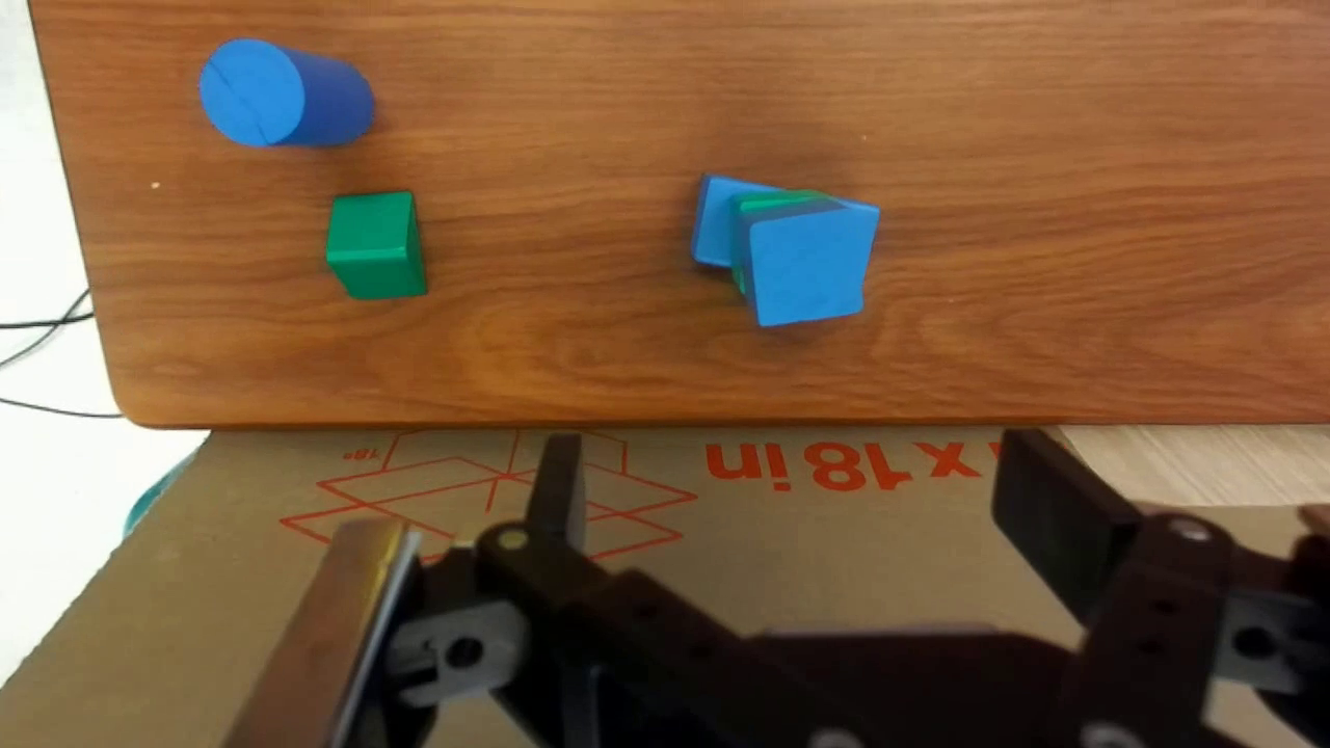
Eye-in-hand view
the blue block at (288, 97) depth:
0.222 m
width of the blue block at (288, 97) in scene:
0.028 m
